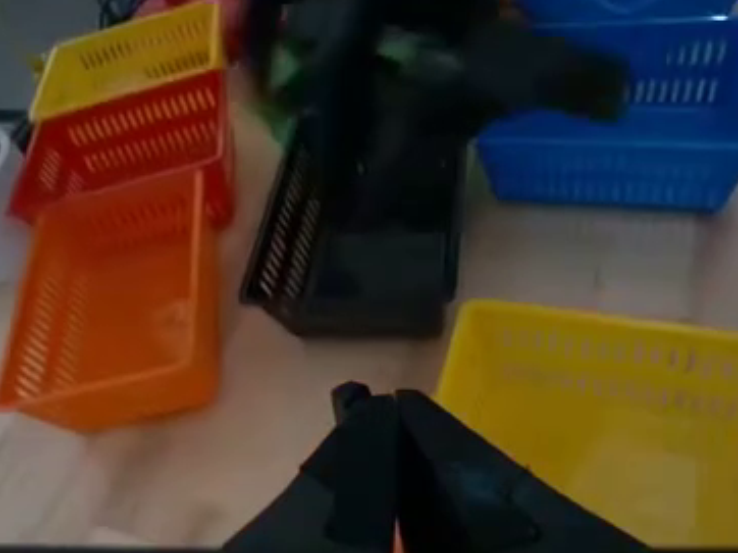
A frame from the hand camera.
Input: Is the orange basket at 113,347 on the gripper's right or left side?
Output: left
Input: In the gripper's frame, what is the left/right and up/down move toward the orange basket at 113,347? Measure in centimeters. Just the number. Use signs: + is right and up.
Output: [-15.8, -10.9]
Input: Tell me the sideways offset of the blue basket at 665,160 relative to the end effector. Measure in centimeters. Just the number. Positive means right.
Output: 16.1
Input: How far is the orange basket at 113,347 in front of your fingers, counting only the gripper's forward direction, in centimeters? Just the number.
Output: 29.2
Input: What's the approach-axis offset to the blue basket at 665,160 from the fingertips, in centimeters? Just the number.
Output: 26.0
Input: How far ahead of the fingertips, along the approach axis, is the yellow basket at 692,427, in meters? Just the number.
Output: 0.172
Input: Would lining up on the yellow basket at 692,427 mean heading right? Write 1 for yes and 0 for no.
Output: 1
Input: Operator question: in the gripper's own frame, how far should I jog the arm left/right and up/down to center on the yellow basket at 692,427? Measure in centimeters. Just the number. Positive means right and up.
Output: [15.1, -9.8]
